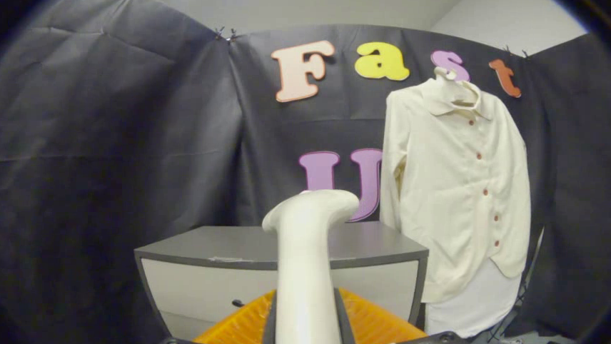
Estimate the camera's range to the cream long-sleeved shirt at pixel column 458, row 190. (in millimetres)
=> 455
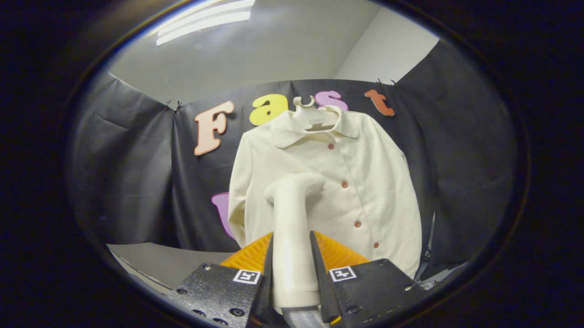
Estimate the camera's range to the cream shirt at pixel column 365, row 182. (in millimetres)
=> 307
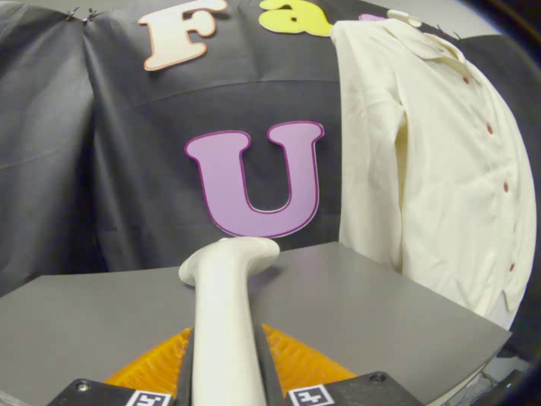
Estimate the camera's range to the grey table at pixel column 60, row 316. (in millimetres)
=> 158
